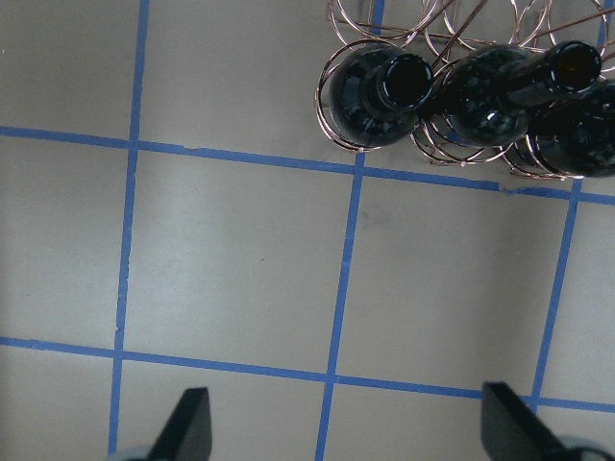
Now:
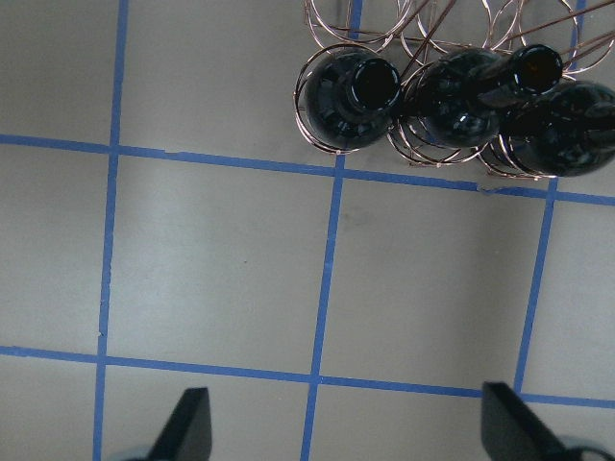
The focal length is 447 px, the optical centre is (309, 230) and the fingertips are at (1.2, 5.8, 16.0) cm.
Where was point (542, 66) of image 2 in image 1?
[580, 64]
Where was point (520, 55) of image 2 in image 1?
[557, 52]
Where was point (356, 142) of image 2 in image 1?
[379, 140]
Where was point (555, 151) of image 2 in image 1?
[585, 151]
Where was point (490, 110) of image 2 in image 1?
[519, 109]
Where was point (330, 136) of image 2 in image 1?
[353, 133]
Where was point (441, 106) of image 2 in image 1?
[469, 103]
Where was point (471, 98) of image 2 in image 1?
[501, 96]
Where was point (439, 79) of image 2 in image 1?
[467, 76]
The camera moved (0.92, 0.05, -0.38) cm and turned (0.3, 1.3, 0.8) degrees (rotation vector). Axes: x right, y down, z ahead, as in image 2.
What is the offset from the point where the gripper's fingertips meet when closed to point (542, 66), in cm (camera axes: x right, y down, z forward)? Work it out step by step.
In image 1: (580, 64)
Lens distortion: small
With the camera's turn undone = (580, 64) rotated by (-0.3, -1.3, -0.8) degrees = (564, 65)
Disparity in x = 564 - 542 = 22 px
Pixels from centre = 564 - 309 = 255 px
Depth = (focal length · move right - pixels from centre · move ahead) / disparity = (447 · 0.92 - 255 · (-0.38)) / 22 = (411.24 - (-96.9)) / 22 = 508.14 / 22 = 23.1 cm
Right of the camera = (x - centre x) · depth / focal length = (542 - 309) · 23.1 / 447 = 12.0 cm
Down from the camera = (y - centre y) · depth / focal length = (66 - 230) · 23.1 / 447 = -8.5 cm
From the fingertips = (right, down, depth) - fingertips = (12.0, -8.5, 23.1) - (1.2, 5.8, 16.0) = (10.8, -14.3, 7.1) cm
Between the fingers? no
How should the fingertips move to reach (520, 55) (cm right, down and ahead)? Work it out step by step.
In image 1: (557, 52)
Lens distortion: small
With the camera's turn undone = (557, 52) rotated by (-0.3, -1.3, -0.8) degrees = (541, 54)
Disparity in x = 541 - 520 = 21 px
Pixels from centre = 541 - 309 = 232 px
Depth = (focal length · move right - pixels from centre · move ahead) / disparity = (447 · 0.92 - 232 · (-0.38)) / 21 = (411.24 - (-88.16)) / 21 = 499.4 / 21 = 23.8 cm
Right of the camera = (x - centre x) · depth / focal length = (520 - 309) · 23.8 / 447 = 11.2 cm
Down from the camera = (y - centre y) · depth / focal length = (55 - 230) · 23.8 / 447 = -9.3 cm
From the fingertips = (right, down, depth) - fingertips = (11.2, -9.3, 23.8) - (1.2, 5.8, 16.0) = (10.0, -15.1, 7.8) cm
Between the fingers? no
